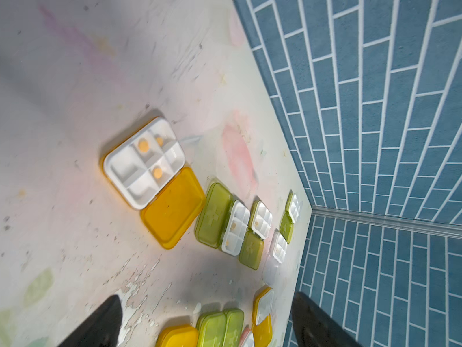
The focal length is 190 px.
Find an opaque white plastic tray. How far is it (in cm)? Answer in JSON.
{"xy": [131, 164], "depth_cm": 21.5}
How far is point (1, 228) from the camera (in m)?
0.148
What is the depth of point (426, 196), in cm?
60.3
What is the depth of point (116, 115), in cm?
20.5
